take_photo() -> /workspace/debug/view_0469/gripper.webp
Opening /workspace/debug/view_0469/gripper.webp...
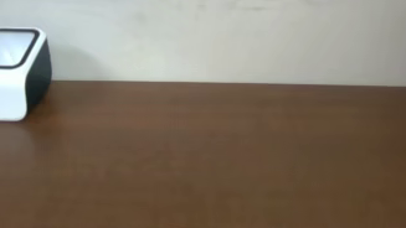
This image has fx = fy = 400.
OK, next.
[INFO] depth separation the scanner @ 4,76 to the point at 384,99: 11.2 centimeters.
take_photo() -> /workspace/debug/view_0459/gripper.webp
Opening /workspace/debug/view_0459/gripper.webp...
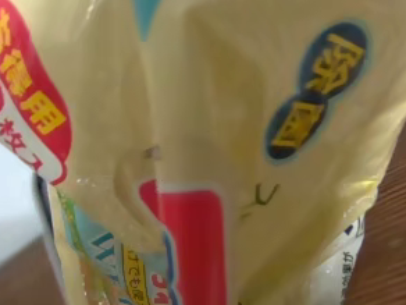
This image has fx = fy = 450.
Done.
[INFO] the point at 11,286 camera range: 38.9 centimeters.
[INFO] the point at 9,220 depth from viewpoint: 35.0 centimeters.
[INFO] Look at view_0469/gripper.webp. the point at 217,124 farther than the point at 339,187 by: 11.4 centimeters.
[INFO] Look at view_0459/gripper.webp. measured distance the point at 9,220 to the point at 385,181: 28.2 centimeters.
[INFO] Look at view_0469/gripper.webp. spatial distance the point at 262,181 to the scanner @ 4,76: 33.4 centimeters.
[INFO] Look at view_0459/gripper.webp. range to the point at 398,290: 17.3 centimeters.
